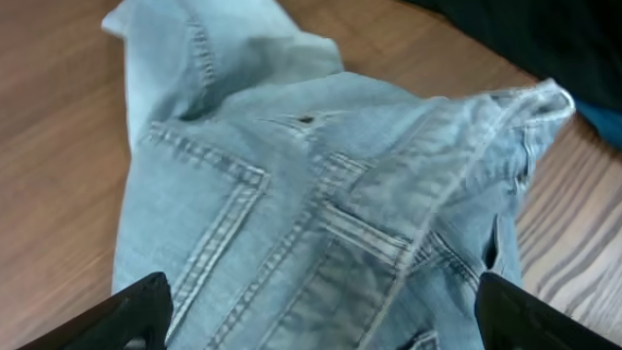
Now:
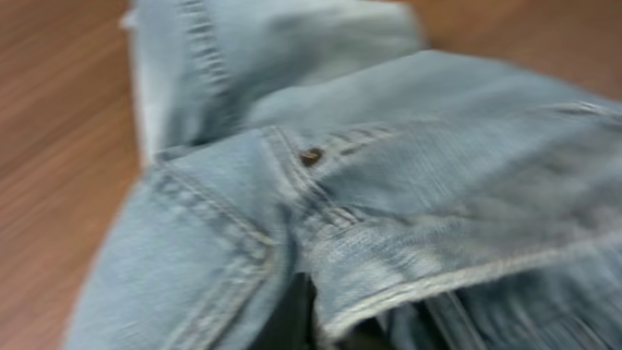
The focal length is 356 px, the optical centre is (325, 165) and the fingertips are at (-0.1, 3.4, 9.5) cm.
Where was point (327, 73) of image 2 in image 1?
[279, 81]
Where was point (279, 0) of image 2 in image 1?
[252, 26]
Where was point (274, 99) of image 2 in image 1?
[243, 95]
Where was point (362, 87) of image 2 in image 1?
[306, 92]
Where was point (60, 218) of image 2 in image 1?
[53, 182]
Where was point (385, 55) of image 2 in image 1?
[319, 72]
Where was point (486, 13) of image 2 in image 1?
[384, 51]
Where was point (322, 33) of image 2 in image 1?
[280, 52]
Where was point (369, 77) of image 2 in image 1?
[310, 86]
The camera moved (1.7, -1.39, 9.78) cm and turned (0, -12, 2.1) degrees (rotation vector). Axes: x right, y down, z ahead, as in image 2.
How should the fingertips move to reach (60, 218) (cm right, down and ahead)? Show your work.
In image 1: (53, 182)
Lens distortion: small
Corrected for the turn = (53, 182) rotated by (0, 12, -2.1) degrees = (157, 187)
Shift in x = 157 − 60 = 97 px
Pixels from centre = 157 − 325 = -168 px
Depth = (focal length × move right − pixels from centre × move ahead) / shift = (356 × 1.7 − (-168) × 9.78) / 97 = (605.2 − (-1643.04)) / 97 = 2248.24 / 97 = 23.2 cm
Right of the camera ≈ -17.6 cm
Down from the camera ≈ 3.5 cm
From the fingertips = (right, down, depth) − fingertips = (-17.6, 3.5, 23.2) − (-0.1, 3.4, 9.5) = (-17.5, 0.1, 13.7) cm
Between the fingers? no
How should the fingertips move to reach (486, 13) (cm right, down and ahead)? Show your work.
In image 1: (384, 51)
Lens distortion: small
Corrected for the turn = (384, 51) rotated by (0, 12, -2.1) degrees = (460, 41)
Shift in y = 41 − 13 = 28 px
Pixels from centre = 41 − 165 = -124 px
Depth = (focal length × move down − pixels from centre × move ahead) / shift = (356 × (-1.39) − (-124) × 9.78) / 28 = (-494.84 − (-1212.72)) / 28 = 717.88 / 28 = 25.6 cm
Right of the camera ≈ 11.6 cm
Down from the camera ≈ -11.1 cm
From the fingertips = (right, down, depth) − fingertips = (11.6, -11.1, 25.6) − (-0.1, 3.4, 9.5) = (11.7, -14.5, 16.1) cm
Between the fingers? no
